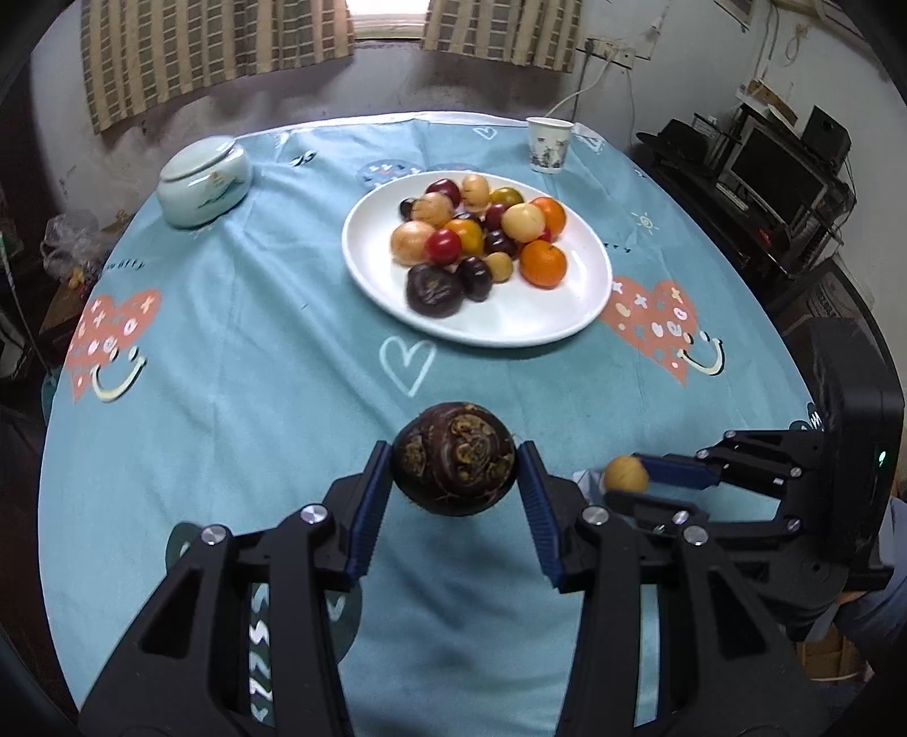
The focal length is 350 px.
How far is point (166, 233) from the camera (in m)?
0.312
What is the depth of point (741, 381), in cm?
28.9
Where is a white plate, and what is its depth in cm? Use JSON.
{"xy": [528, 323], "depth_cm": 28.7}
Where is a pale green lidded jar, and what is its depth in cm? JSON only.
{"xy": [203, 181], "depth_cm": 28.6}
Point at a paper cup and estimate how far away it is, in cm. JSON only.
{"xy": [546, 144], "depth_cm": 42.8}
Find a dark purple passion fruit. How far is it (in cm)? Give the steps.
Location: (454, 448)
Opposite edges: (394, 458), (516, 458)
Span in pixels = 516 - 394 = 122 px
Actual span: about 4.1 cm
Distance = focal length * actual span / span in pixels = 350 * 4.1 / 122 = 11.8 cm
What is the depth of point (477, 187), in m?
0.340
